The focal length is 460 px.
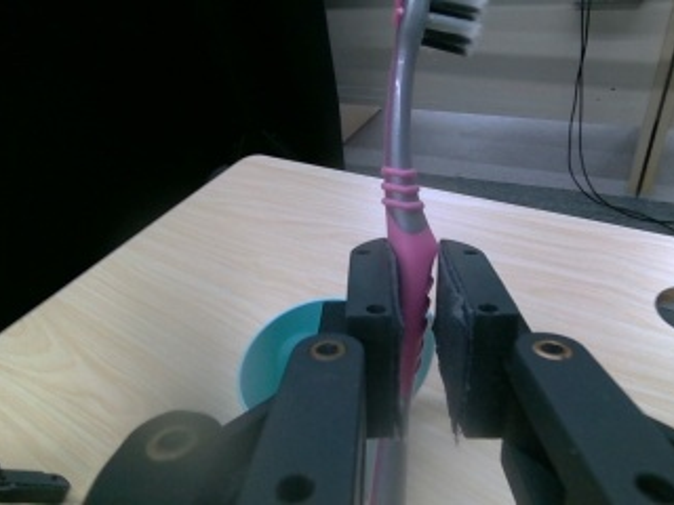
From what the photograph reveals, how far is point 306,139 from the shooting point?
152.2 centimetres

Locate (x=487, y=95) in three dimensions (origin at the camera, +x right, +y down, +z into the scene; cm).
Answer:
(48.5, -50.5, 143.3)

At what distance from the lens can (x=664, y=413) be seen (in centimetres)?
27.2

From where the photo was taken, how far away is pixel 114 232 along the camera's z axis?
120.3 centimetres

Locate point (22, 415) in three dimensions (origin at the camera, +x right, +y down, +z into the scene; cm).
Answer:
(-25.1, 13.1, 38.6)

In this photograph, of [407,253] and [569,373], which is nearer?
[569,373]

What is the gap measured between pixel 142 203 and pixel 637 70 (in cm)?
136.8

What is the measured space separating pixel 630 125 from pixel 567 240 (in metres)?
1.13

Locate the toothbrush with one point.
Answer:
[405,190]

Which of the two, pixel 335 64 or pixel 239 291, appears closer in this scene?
pixel 239 291

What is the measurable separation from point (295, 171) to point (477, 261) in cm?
52.8

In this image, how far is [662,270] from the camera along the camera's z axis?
1.164 ft

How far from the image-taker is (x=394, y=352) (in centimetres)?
7.6

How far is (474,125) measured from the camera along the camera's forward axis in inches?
60.48

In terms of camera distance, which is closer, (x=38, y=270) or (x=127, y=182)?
(x=38, y=270)

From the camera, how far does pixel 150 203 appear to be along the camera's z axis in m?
1.27

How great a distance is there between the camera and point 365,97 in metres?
1.70

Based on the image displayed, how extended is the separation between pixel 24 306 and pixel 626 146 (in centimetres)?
165.1
